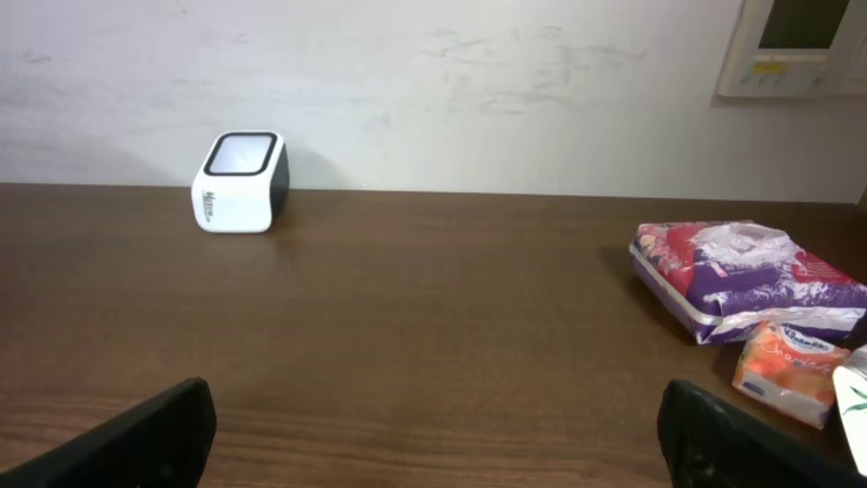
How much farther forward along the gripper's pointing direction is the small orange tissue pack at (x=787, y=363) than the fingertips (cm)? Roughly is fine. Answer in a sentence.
The along-axis distance from the fingertips to the small orange tissue pack at (x=787, y=363) works out to 17 centimetres.
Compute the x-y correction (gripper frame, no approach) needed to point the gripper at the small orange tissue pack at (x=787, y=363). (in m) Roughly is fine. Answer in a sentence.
It's 0.25 metres to the right and 0.13 metres down in the gripper's frame.
